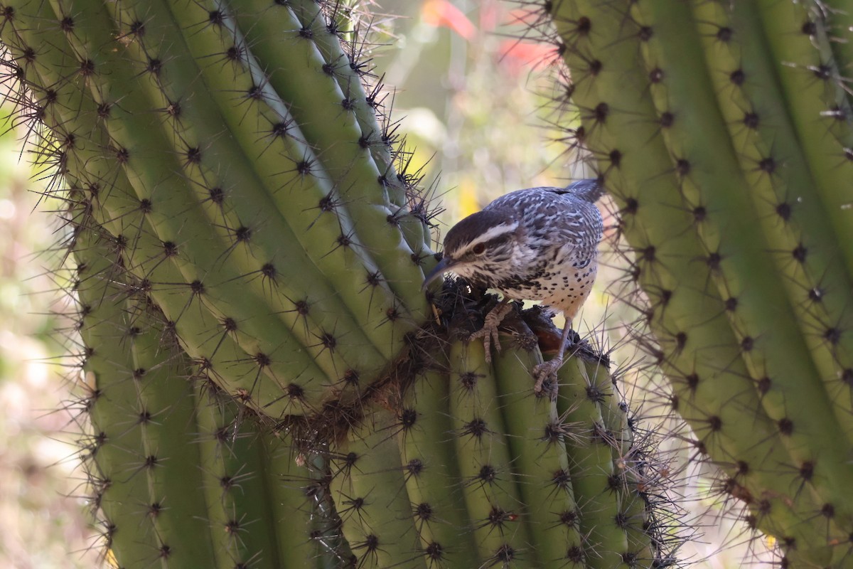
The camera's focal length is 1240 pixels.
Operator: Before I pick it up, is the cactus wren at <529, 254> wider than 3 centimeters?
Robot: Yes.
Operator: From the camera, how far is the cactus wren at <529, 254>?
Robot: Roughly 63.9 centimeters.
